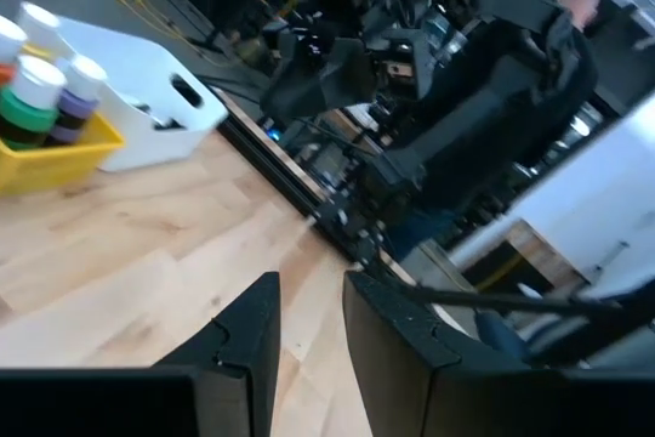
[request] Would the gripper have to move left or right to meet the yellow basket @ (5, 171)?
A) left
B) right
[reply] A
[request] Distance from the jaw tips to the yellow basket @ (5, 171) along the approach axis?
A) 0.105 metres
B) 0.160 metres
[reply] B
